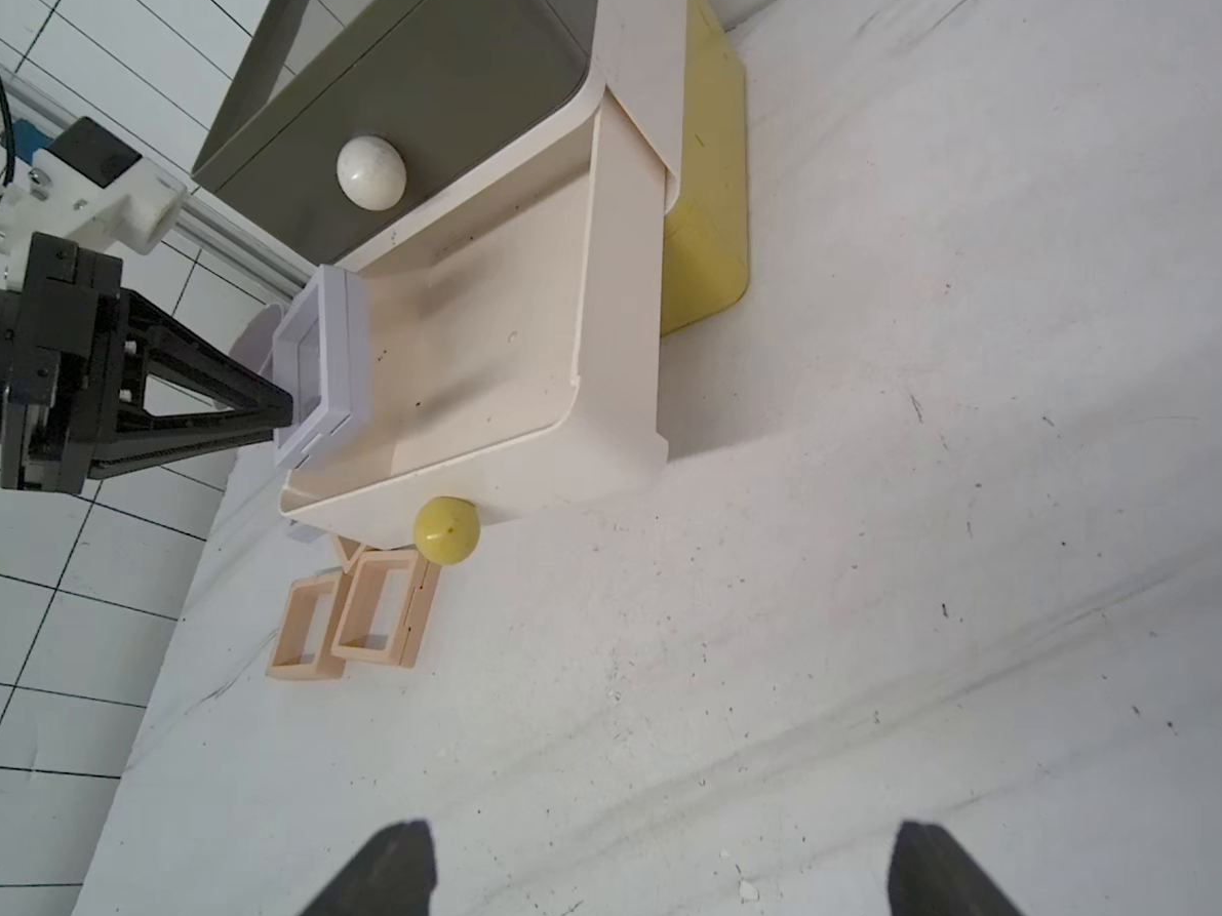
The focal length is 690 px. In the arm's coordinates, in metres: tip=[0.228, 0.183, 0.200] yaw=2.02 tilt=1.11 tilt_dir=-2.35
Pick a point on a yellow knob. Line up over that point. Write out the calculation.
Yellow knob: pixel (450, 522)
Going straight down, the gripper lands at: (986, 897)
Offset right in the image ~ -0.166 m
Offset up in the image ~ 0.130 m
Image right, in the arm's axes = (cos(yaw), sin(yaw)) = (cos(2.02), sin(2.02)) = (-0.434, 0.901)
Image up, in the arm's axes = (-sin(yaw), cos(yaw)) = (-0.901, -0.434)
Move = offset right * image right + offset up * image up = -0.166 * (-0.434, 0.901) + 0.130 * (-0.901, -0.434) = (-0.045, -0.206) m
Goal = tip + move = (0.228, 0.183) + (-0.045, -0.206) = (0.183, -0.023) m
Distance to move = sqrt((-0.045)**2 + (-0.206)**2) = 0.211 m
Lined up already (within 0.02 m)? 0.211 >= 0.02, so no
